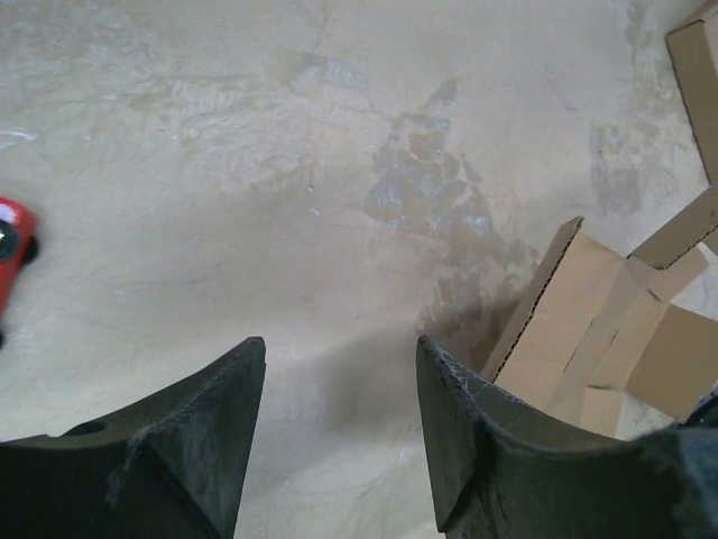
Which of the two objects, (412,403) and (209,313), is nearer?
(209,313)

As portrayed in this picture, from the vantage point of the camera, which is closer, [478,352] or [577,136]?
[478,352]

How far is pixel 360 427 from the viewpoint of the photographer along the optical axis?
257 millimetres

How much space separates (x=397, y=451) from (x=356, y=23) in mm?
261

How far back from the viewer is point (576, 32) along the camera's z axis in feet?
1.178

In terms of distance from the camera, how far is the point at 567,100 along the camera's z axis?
353 mm

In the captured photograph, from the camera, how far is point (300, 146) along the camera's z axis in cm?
23.9

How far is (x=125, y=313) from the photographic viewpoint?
19.7 centimetres

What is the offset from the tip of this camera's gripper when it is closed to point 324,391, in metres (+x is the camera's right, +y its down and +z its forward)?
(-0.014, 0.042, 0.097)

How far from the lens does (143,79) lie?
0.201 m

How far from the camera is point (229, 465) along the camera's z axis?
0.349 feet

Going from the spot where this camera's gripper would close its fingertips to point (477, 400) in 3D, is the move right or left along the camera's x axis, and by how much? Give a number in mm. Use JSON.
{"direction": "right", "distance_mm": 32}

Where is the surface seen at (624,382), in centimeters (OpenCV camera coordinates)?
(22.3, 9.4, 37.1)

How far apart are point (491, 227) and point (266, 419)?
0.645 ft

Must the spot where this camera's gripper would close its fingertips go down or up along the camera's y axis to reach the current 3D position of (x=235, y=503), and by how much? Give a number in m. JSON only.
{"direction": "down", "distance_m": 0.035}

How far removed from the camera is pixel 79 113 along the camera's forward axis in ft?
0.618

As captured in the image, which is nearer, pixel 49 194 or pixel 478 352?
pixel 49 194

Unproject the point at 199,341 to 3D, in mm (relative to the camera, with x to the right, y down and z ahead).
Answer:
(-81, 33, 213)

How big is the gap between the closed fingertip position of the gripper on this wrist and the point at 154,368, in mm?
107

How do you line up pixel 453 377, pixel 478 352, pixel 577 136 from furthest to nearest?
pixel 577 136 > pixel 478 352 > pixel 453 377

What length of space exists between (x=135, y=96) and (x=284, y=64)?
7.8 centimetres

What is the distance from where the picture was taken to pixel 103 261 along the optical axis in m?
0.193

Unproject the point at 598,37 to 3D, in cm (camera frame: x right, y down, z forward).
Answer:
(20.3, -20.4, 37.4)

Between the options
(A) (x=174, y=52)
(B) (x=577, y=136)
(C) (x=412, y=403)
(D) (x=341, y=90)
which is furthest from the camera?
(B) (x=577, y=136)

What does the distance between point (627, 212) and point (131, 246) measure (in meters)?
0.400

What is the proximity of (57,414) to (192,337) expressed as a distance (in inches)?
2.44

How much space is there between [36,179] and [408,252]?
192mm
